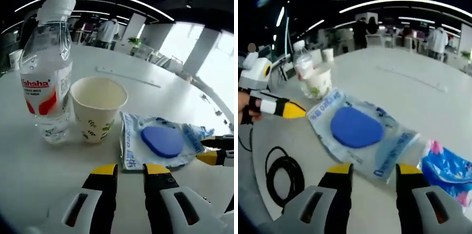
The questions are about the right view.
### what depth is the spot at (350, 108) at
Give it in cm. No need to be exact. Answer in a sentence.
The depth is 22 centimeters.

### The spot at (340, 56) and the spot at (350, 108): distance (cm)? No need to be exact. Answer in a sentence.
They're about 64 centimeters apart.

### Say which is nearer to the lens: the spot at (383, 43) or the spot at (340, 56). Answer in a sentence.
The spot at (340, 56) is the nearer one.

